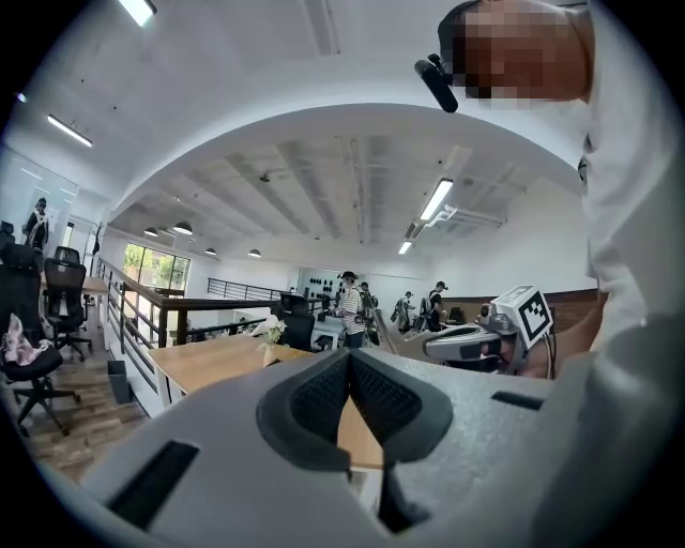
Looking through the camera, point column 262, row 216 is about 537.3 centimetres away.
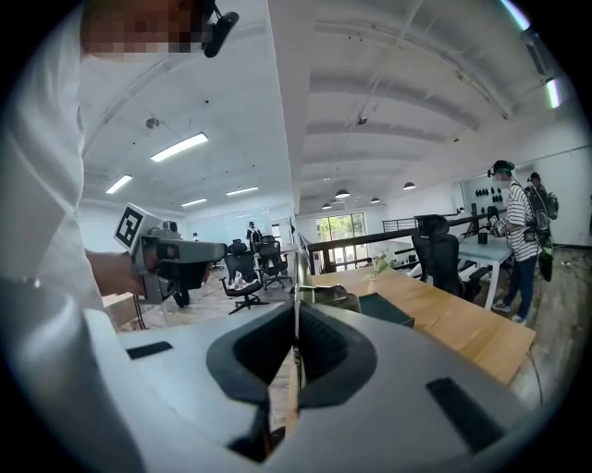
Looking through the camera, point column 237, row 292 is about 170.9 centimetres away.
